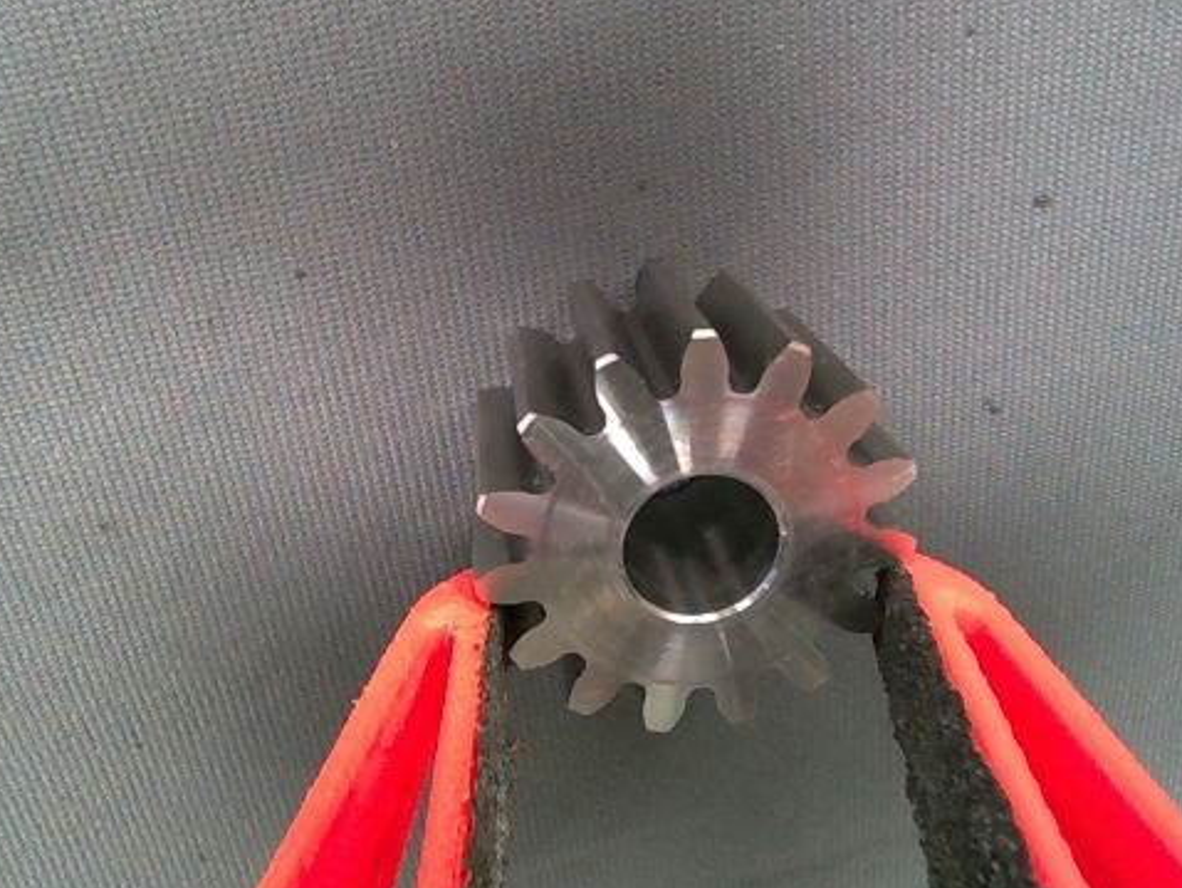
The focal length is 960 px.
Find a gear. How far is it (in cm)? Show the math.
Pixel: (686, 461)
Endpoints: (512, 367), (819, 632)
Size in pixels = sqrt((819 - 512)^2 + (632 - 367)^2) = 406 px
Physical size: about 3.8 cm
Distance = focal length * physical size / size in pixels = 960 * 3.8 / 406 = 9.0 cm
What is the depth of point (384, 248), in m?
0.10
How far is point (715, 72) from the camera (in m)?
0.10
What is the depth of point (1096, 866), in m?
0.07
